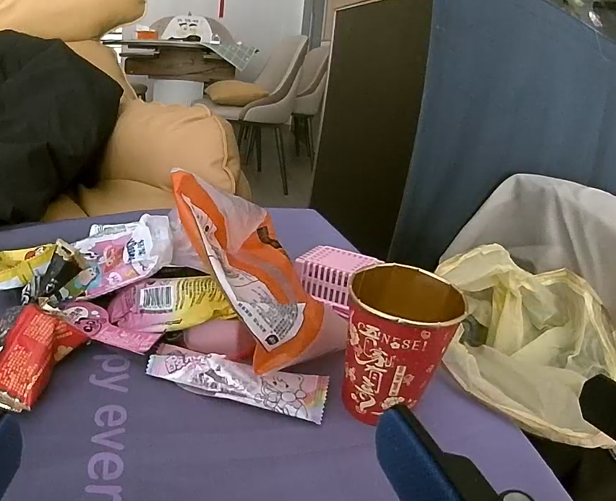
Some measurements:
how far past the spot at pixel (244, 424) is the spot at pixel (398, 155), depth-wise Answer: It's 0.361 metres farther away.
Is the spot at pixel (490, 124) out past 1 metre from the camera? Answer: No.
Please identify which of the spot at pixel (118, 77) and the spot at pixel (118, 452) is nearest the camera. Answer: The spot at pixel (118, 452) is closest.
Distance, the spot at pixel (36, 316) to the spot at pixel (118, 452)? Answer: 0.111 metres
Depth-wise, the spot at pixel (36, 316) or the spot at pixel (189, 475): which comes first? Answer: The spot at pixel (189, 475) is closer to the camera.
What distance separates the spot at pixel (490, 124) from the spot at pixel (189, 475)? Answer: I'd say 0.563 metres.
Could you tell me how far apart the spot at pixel (398, 155) and the spot at pixel (244, 424) really are? Answer: They're about 0.462 metres apart.
